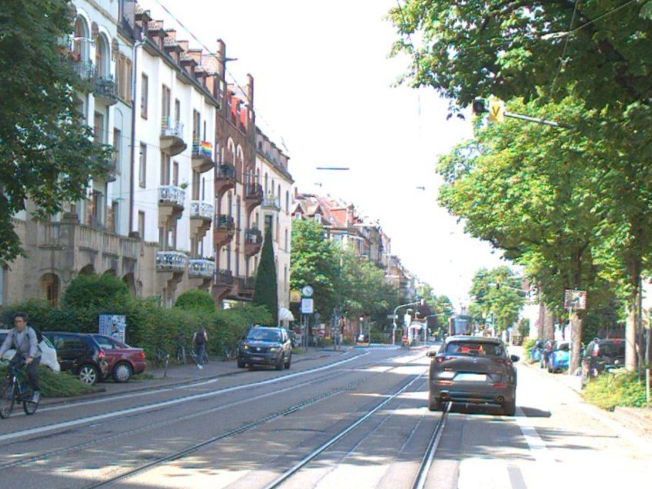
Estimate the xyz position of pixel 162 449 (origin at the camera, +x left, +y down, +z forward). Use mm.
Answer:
(2092, 2501, 15751)

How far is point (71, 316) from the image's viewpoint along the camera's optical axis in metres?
43.9

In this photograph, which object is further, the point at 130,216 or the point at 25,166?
the point at 130,216

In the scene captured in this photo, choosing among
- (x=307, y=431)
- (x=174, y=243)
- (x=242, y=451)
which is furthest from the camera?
(x=174, y=243)

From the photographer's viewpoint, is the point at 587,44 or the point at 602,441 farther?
the point at 587,44

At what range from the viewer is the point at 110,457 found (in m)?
14.4

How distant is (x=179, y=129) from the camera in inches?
2777

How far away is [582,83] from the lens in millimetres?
25722

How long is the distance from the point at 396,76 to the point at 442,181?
41410 millimetres

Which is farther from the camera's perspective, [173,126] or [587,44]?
[173,126]

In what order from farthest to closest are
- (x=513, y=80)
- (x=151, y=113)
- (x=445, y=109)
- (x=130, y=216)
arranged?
1. (x=151, y=113)
2. (x=130, y=216)
3. (x=445, y=109)
4. (x=513, y=80)

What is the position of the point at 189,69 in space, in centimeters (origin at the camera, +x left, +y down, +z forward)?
(859, -1044, 7857)

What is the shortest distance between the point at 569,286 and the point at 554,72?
85.5 ft

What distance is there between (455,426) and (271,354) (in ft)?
96.4

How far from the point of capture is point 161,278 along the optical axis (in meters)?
68.6

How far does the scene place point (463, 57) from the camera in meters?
29.6

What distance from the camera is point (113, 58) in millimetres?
59304

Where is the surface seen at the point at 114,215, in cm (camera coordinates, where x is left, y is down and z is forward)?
(1063, -137, 6226)

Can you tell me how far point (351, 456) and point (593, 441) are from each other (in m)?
5.45

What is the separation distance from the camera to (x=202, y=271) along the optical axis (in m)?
79.1

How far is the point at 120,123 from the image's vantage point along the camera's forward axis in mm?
62599

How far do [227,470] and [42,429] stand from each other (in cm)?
624

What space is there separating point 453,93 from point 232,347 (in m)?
30.4
